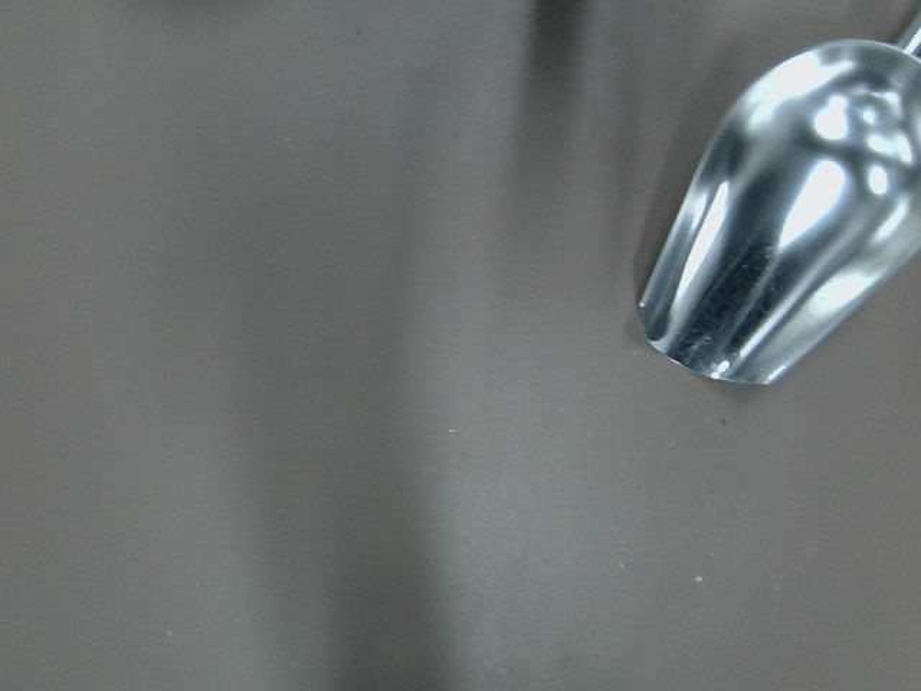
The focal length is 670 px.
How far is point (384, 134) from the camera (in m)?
0.307
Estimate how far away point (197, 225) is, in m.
0.314
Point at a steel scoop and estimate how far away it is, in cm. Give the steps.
Location: (797, 219)
Edges: (732, 378), (882, 43)
Span in the image = √((882 - 732)² + (378 - 43)²) = 367 px
Real span ≈ 14.8 cm
Depth = focal length × real span / span in the image = 670 × 14.8 / 367 = 27.0 cm
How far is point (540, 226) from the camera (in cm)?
31.0
